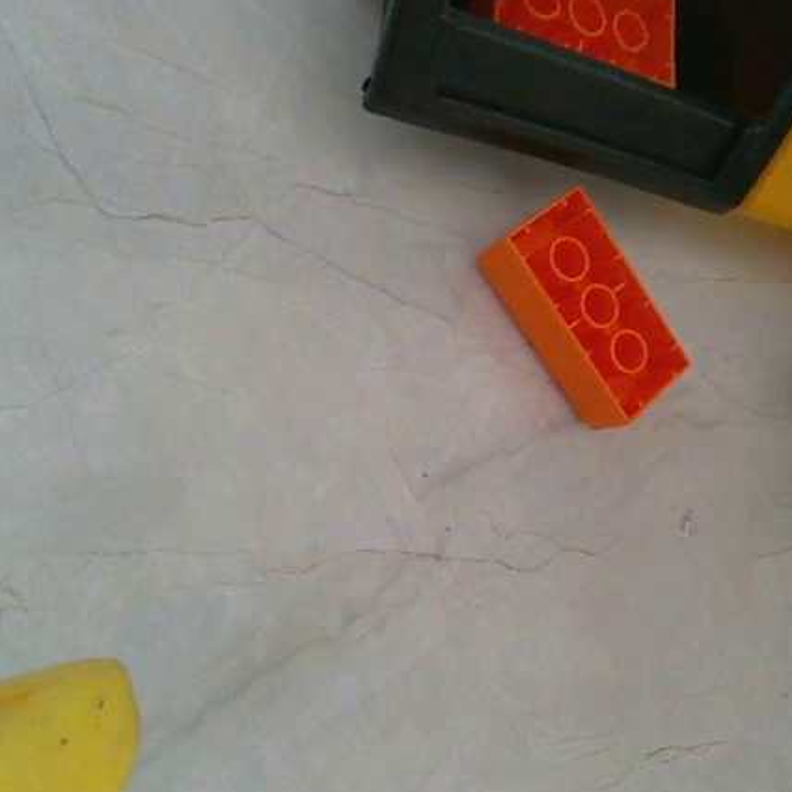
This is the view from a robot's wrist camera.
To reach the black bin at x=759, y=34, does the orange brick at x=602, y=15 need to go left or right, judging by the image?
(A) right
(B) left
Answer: (A) right
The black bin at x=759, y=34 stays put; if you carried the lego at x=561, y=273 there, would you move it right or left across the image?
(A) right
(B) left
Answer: (A) right
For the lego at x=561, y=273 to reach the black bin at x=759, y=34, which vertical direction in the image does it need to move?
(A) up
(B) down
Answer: (A) up
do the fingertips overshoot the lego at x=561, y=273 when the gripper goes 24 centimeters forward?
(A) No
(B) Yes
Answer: (B) Yes
